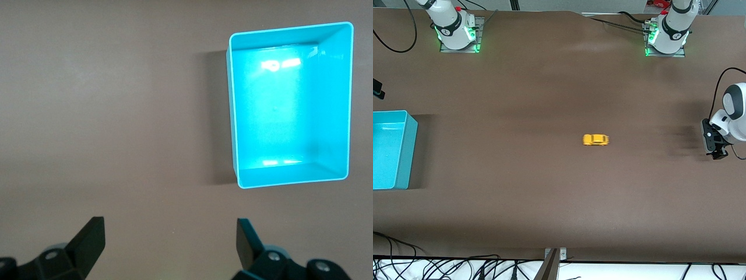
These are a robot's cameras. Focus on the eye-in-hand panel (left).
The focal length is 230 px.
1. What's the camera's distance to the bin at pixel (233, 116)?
Approximately 49 centimeters
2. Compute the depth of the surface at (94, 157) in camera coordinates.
Approximately 59 centimeters
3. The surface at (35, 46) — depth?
Approximately 54 centimeters
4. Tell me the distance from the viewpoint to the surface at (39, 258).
Approximately 10 centimeters
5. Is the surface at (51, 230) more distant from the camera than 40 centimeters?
Yes
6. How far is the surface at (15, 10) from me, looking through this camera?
Approximately 53 centimeters
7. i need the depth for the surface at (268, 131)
Approximately 57 centimeters
